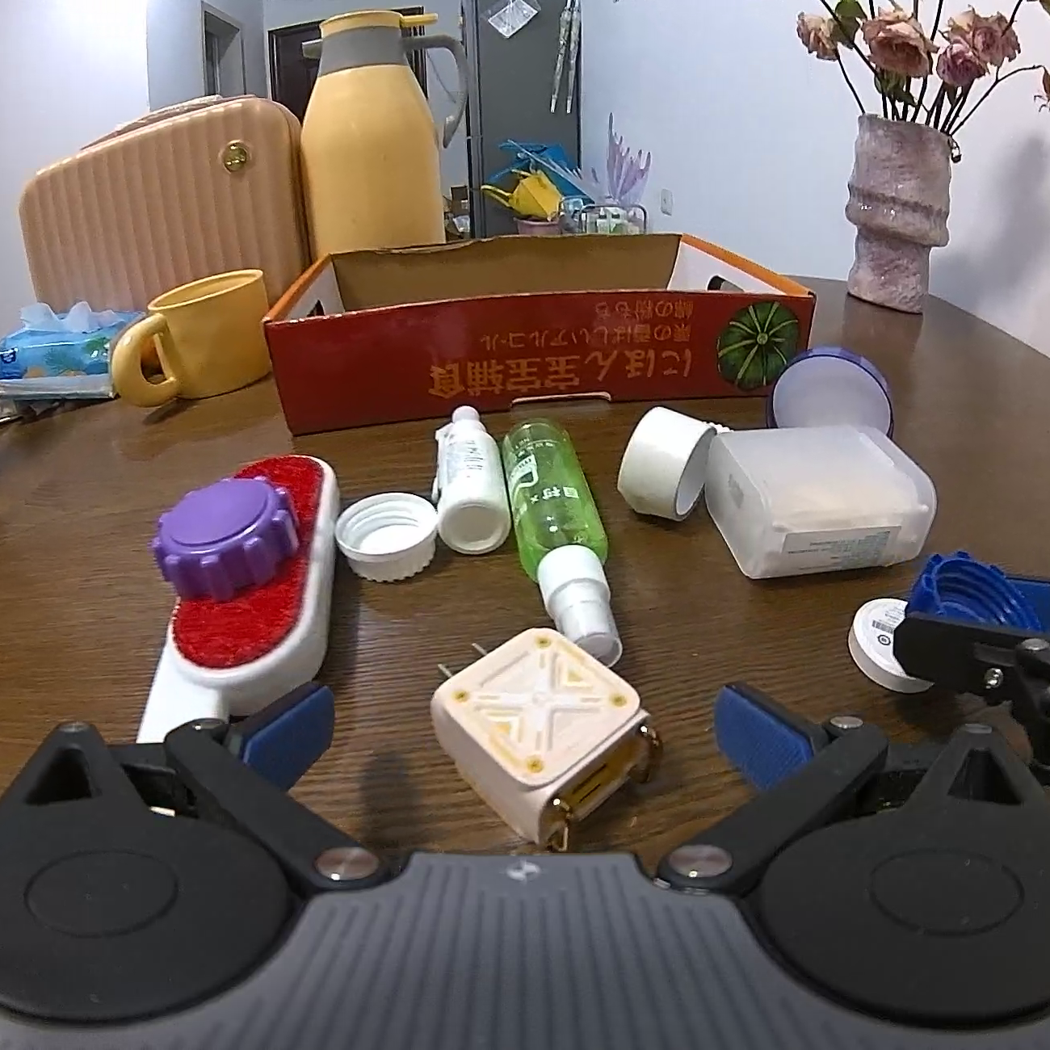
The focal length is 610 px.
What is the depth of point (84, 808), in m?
0.057
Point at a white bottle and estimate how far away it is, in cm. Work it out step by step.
Location: (472, 497)
Edge pixels: (433, 484), (503, 475)
Span in pixels = √((503 − 433)² + (484 − 475)²) = 71 px
True span ≈ 2.9 cm
Distance = focal length × true span / span in pixels = 610 × 2.9 / 71 = 24.9 cm
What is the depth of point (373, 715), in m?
0.181
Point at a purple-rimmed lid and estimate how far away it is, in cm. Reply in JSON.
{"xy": [225, 541], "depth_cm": 17.8}
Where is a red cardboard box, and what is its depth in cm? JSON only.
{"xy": [377, 337], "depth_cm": 30.4}
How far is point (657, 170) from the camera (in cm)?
175.1
